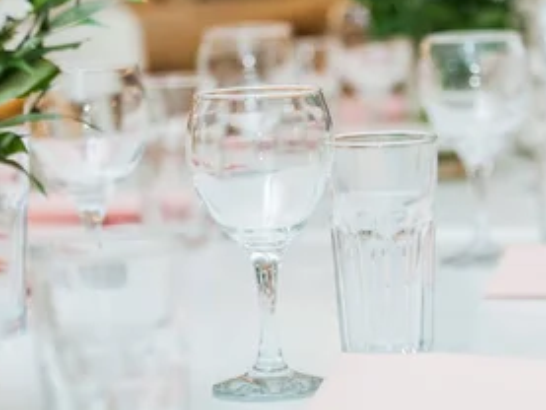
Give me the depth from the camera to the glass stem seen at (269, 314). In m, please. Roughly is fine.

1.56 metres

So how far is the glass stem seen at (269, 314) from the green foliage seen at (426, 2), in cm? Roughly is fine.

101 centimetres

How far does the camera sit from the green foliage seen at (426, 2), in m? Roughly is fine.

2.54 metres

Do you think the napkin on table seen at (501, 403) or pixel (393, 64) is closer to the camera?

the napkin on table seen at (501, 403)

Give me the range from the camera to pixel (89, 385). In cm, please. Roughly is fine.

123 centimetres

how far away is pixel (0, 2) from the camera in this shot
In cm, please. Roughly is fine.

144 centimetres

